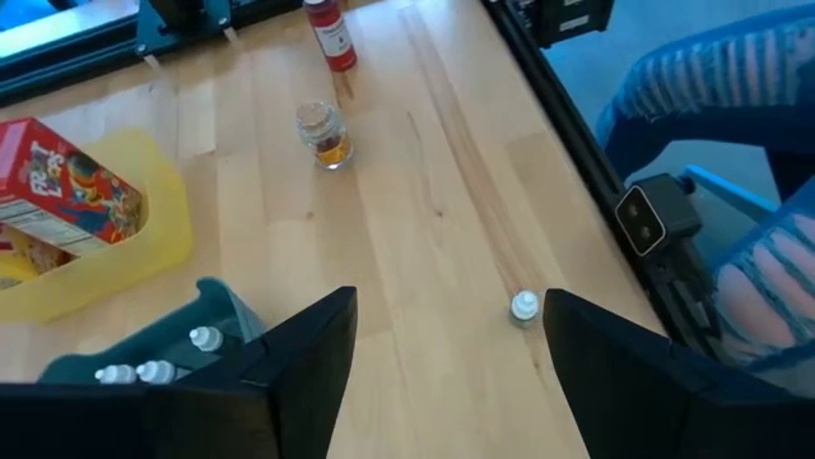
**Question:** How far forward is the yellow tray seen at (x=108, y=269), measured from the fingertips along where the gripper points in centimetres? Return JSON.
**Answer:** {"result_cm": 21.5}

